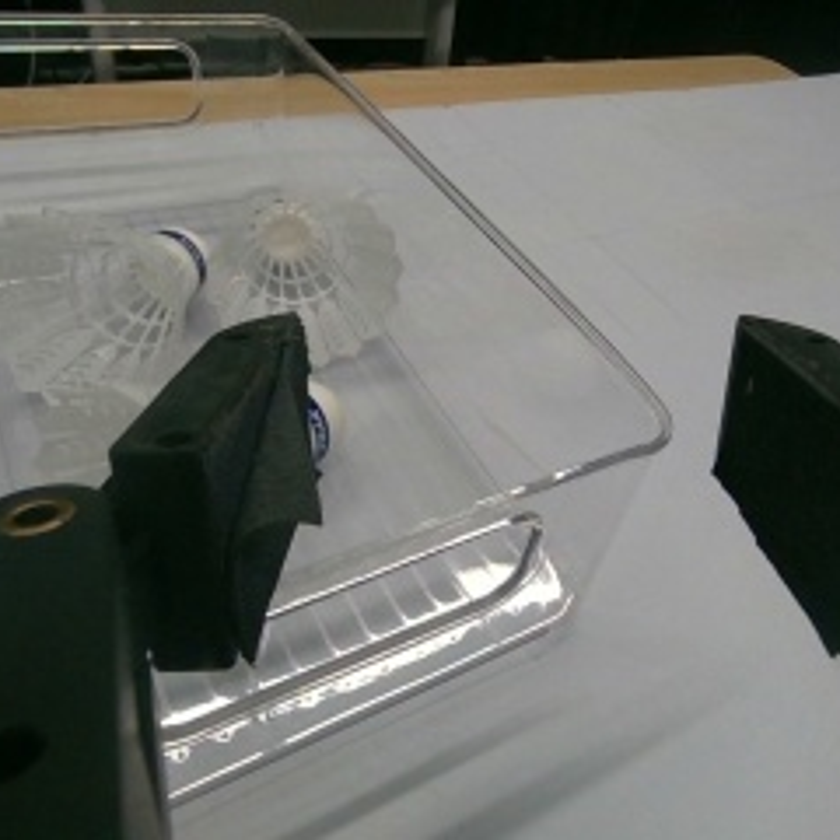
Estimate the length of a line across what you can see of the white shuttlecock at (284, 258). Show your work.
Real size ≈ 7.0 cm
Edge pixels: (224, 231), (389, 307)
Size in the image = sqrt((389 - 224)^2 + (307 - 231)^2) = 182 px
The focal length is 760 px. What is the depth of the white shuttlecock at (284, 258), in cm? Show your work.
Depth = focal length * real size / size in the image = 760 * 7.0 / 182 = 29.2 cm
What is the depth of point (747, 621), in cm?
23.1
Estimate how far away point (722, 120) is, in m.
0.529
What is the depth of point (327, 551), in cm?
22.1
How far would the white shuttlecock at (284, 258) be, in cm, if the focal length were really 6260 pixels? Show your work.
Depth = focal length * real size / size in the image = 6260 * 7.0 / 182 = 240.8 cm
